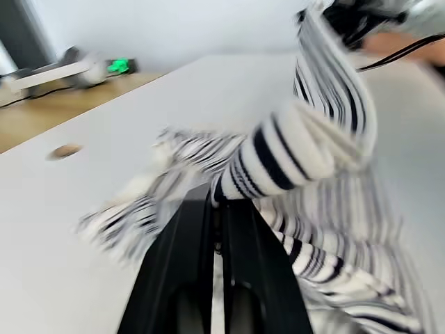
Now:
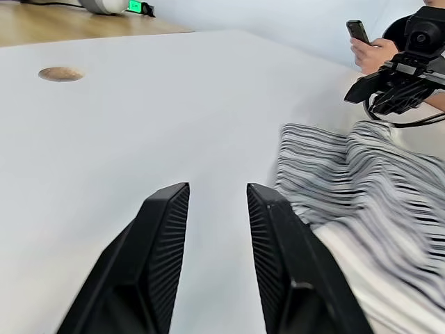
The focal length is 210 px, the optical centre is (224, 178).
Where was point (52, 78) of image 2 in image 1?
[58, 157]
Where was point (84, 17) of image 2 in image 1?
[76, 95]
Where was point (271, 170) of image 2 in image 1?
hidden
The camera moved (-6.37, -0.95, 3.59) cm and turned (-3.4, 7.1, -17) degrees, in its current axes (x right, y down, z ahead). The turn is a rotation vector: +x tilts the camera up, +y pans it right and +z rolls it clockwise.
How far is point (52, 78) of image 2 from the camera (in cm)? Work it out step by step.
Match in image 1: (58, 157)
Lens distortion: small
Corrected for the turn = (58, 157) rotated by (3.4, -7.1, 17) degrees = (26, 83)
Shift in x = 26 - 52 = -26 px
Pixels from centre = 26 - 224 = -198 px
Depth = (focal length · move right - pixels from centre · move ahead) / shift = (210 · (-6.37) - (-198) · 3.59) / (-26) = (-1337.7 - (-710.82)) / (-26) = -626.88 / (-26) = 24.1 cm
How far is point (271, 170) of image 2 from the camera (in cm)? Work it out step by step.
Match in image 1: hidden, so can't triangulate
Depth by eye ≈ 20.9 cm
